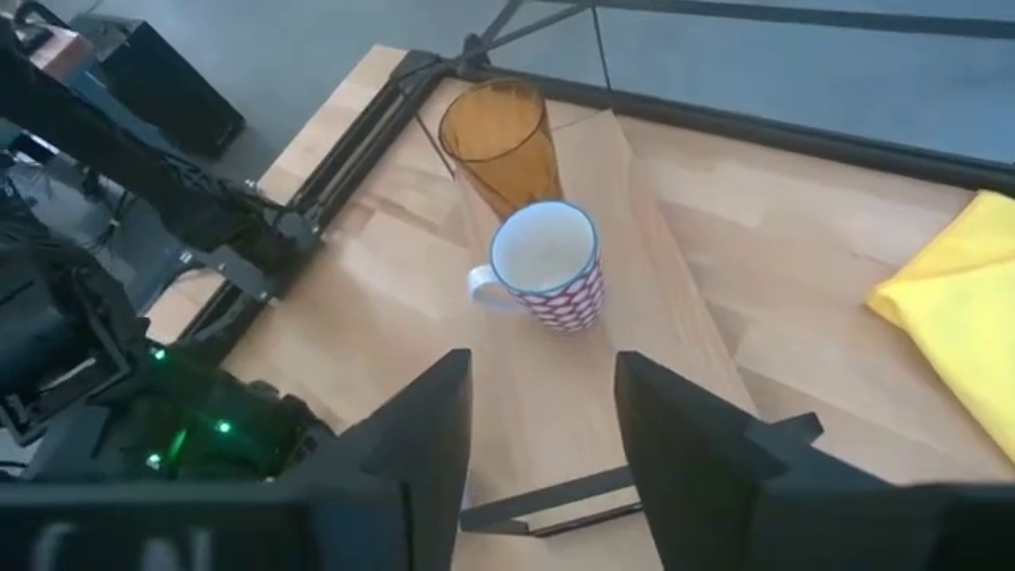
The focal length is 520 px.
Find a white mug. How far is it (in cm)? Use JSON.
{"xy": [544, 268], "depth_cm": 40.5}
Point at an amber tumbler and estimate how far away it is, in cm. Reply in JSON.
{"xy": [495, 124], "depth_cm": 44.1}
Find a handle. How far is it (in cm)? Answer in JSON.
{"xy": [487, 294], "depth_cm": 42.1}
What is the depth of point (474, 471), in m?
0.494
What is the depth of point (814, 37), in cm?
169.2
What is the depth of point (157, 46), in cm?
212.3
